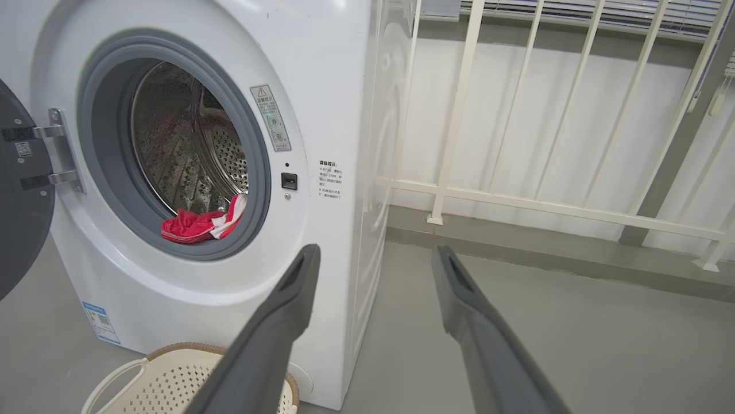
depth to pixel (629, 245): 130.0 centimeters
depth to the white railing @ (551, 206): 120.3 centimeters
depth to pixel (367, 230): 48.4 centimeters
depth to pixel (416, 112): 126.5 centimeters
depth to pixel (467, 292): 8.0 centimeters
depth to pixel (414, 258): 117.9 centimeters
